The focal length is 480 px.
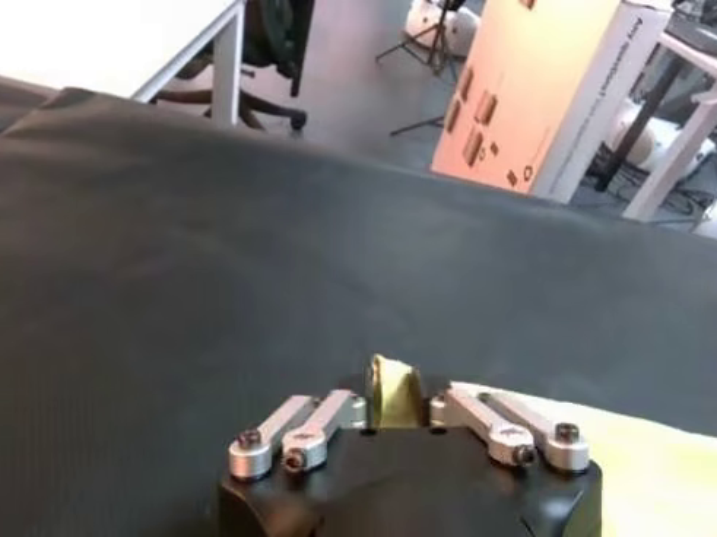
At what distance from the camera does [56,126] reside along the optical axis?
1.054 ft

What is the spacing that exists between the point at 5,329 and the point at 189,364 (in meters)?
0.077

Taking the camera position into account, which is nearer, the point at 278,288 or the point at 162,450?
the point at 162,450

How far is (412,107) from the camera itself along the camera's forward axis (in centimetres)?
255.8

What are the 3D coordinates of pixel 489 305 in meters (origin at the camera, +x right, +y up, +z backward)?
(0.079, -0.022, -0.285)

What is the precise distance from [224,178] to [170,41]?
266mm

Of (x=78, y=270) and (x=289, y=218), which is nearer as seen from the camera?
(x=78, y=270)

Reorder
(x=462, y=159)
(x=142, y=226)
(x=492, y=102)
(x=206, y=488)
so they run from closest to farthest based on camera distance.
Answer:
(x=206, y=488)
(x=142, y=226)
(x=492, y=102)
(x=462, y=159)

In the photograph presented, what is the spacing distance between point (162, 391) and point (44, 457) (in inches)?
1.76

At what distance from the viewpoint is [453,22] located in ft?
10.158

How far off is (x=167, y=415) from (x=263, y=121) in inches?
78.07

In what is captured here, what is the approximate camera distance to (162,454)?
18.3 centimetres

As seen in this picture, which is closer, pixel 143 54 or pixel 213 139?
pixel 213 139

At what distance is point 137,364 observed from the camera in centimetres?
20.9

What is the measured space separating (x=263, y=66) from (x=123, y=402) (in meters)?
1.504

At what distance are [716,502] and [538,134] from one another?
0.969 metres

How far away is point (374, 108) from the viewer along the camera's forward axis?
243.3cm

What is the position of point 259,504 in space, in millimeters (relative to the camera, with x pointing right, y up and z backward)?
(-29, -68, -138)

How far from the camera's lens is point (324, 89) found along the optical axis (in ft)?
8.128

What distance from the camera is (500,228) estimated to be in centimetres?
34.6

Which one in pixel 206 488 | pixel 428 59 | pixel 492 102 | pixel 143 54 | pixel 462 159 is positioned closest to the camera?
pixel 206 488

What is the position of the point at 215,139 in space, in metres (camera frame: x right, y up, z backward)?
(-0.103, 0.093, -0.349)

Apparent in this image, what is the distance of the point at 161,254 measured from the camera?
0.258m
